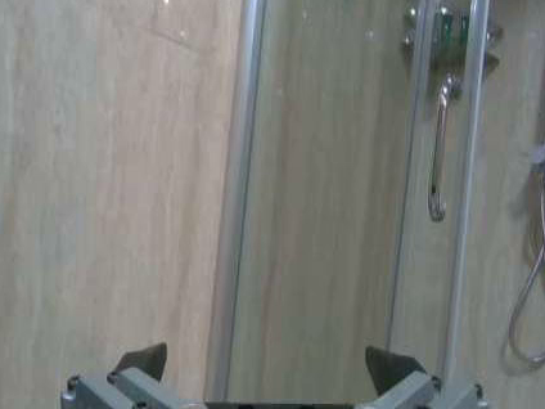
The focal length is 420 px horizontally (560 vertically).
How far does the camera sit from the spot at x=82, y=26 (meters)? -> 0.657 meters
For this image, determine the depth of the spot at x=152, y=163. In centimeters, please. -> 75.5 centimeters
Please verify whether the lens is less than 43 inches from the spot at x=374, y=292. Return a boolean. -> true
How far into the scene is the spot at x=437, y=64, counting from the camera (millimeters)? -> 637 millimeters
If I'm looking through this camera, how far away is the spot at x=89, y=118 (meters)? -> 0.671 meters
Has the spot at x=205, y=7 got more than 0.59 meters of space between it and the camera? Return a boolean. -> true
